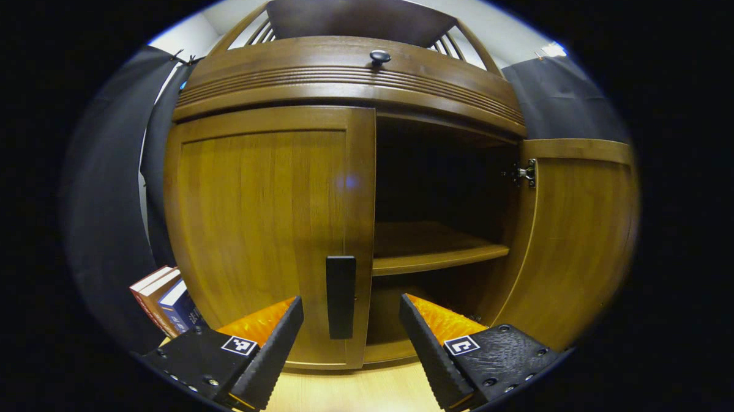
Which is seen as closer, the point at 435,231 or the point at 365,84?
the point at 365,84

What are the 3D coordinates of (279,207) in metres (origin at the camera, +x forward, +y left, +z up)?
(0.208, 0.100, -0.001)

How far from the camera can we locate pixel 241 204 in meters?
0.20

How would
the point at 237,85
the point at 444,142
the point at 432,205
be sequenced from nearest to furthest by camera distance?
the point at 237,85 → the point at 444,142 → the point at 432,205

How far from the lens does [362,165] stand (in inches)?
8.62

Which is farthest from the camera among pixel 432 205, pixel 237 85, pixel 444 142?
pixel 432 205

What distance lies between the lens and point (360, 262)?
0.24 metres

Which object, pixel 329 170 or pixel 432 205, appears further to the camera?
pixel 432 205

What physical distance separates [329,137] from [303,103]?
2.39 inches

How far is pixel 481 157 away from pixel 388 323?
53.9 cm

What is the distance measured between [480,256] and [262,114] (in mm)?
380

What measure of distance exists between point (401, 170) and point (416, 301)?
47.8cm

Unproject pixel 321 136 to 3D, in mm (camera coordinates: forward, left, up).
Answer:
(203, 50, 90)

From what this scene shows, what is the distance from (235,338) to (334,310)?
0.568 ft

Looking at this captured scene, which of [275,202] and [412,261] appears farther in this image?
[412,261]

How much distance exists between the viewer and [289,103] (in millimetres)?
188

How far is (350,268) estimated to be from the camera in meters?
0.21

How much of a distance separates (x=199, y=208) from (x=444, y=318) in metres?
0.28

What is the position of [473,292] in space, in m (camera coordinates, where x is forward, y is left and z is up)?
(0.388, -0.267, -0.238)

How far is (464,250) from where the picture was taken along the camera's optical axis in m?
0.29

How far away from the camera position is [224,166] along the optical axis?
0.593ft

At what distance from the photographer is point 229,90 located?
0.16 meters

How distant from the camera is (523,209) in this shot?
271 millimetres
